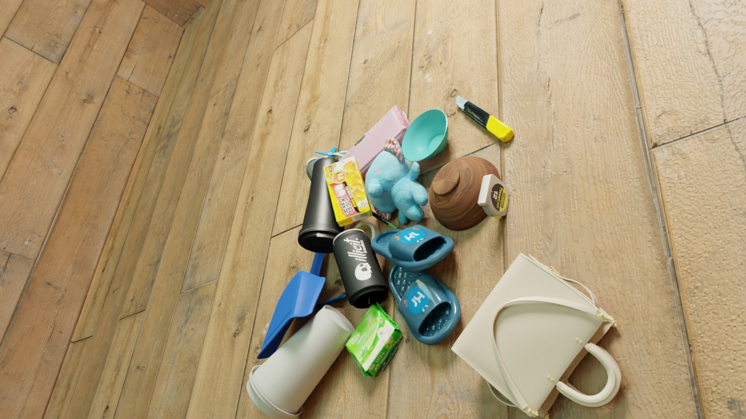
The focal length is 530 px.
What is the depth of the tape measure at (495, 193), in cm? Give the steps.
Edges: (493, 173), (493, 216)
Real size ≈ 7.3 cm
Size in the image = 216 − 173 = 43 px
Depth = focal length × real size ÷ size in the image = 530 × 7.3 ÷ 43 = 90.0 cm
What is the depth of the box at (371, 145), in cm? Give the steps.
Edges: (341, 159), (397, 106)
Real size ≈ 18.2 cm
Size in the image = √((397 − 341)² + (159 − 106)²) = 77 px
Depth = focal length × real size ÷ size in the image = 530 × 18.2 ÷ 77 = 125.3 cm
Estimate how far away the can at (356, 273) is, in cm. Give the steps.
Edges: (344, 230), (369, 306)
Real size ≈ 16.0 cm
Size in the image = √((369 − 344)² + (306 − 230)²) = 80 px
Depth = focal length × real size ÷ size in the image = 530 × 16.0 ÷ 80 = 106.0 cm
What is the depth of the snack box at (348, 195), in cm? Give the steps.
Edges: (339, 160), (356, 221)
Real size ≈ 13.7 cm
Size in the image = √((356 − 339)² + (221 − 160)²) = 63 px
Depth = focal length × real size ÷ size in the image = 530 × 13.7 ÷ 63 = 115.3 cm
